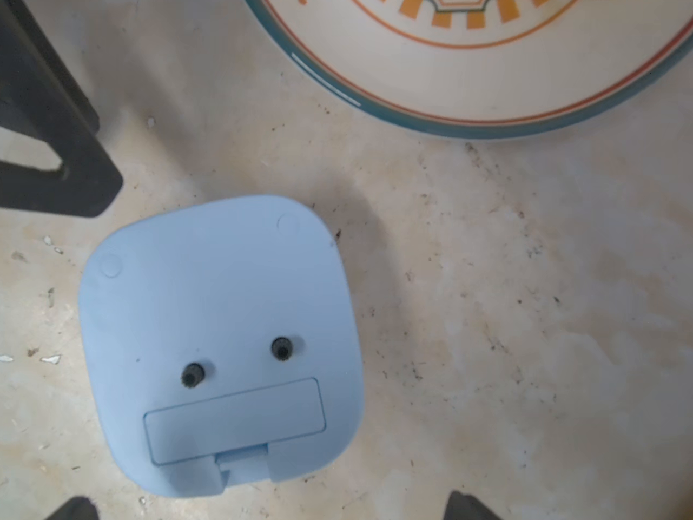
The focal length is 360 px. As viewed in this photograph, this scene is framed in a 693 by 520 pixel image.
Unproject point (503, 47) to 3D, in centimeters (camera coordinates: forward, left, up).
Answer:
(16.0, -5.6, 7.4)

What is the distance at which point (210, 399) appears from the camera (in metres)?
0.107

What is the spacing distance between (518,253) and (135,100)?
17.1cm

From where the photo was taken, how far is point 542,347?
170 mm

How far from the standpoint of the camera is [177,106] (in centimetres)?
14.7

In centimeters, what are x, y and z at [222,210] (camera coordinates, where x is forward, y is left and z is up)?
(10.9, 3.9, 1.4)

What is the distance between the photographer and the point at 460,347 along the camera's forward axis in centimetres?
16.4

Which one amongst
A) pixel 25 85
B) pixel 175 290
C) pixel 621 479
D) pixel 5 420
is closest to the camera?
pixel 25 85

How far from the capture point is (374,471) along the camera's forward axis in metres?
0.155

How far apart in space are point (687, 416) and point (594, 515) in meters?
0.054

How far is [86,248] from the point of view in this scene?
5.43 inches

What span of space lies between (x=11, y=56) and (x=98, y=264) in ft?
0.186

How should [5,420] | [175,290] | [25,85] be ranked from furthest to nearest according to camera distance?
[5,420]
[175,290]
[25,85]

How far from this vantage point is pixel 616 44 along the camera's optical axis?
160 millimetres

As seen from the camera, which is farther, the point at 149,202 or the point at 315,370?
the point at 149,202

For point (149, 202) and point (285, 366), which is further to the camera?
point (149, 202)

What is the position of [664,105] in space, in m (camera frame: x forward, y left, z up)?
(0.182, -0.124, 0.057)

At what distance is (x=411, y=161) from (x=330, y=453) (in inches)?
4.41

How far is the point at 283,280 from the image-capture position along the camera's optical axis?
112 millimetres

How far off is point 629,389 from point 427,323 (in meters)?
0.088

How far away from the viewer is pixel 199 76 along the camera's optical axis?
5.88 inches

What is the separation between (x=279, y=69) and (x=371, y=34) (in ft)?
0.123

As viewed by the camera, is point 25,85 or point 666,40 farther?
point 666,40
